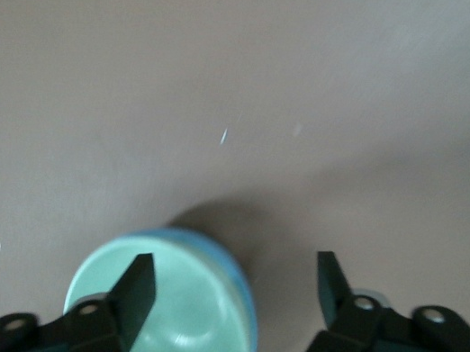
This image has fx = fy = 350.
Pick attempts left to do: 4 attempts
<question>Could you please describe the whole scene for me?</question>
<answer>A round, mint-green and blue container, like a bowl or cup, sits on a plain greyish surface near the bottom of the view. Two black gripper fingers with visible screws reach in from the lower corners, and the left one overlaps the container. The rest of the surface is mostly bare, apart from a few small pale marks and soft shadows.</answer>
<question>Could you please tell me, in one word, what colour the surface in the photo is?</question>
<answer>Grey</answer>
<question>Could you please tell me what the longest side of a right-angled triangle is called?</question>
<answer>The longest side of a right-angled triangle is called the hypotenuse.</answer>
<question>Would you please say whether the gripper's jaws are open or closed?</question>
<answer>The gripper's jaws are open, with a wide gap between them.</answer>
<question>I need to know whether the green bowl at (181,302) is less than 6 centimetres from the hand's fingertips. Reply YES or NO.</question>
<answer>NO.</answer>
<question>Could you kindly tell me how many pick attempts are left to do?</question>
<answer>There are 4 pick attempts left to do.</answer>
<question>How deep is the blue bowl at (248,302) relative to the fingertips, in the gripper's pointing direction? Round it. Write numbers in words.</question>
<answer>Seven centimetres.</answer>
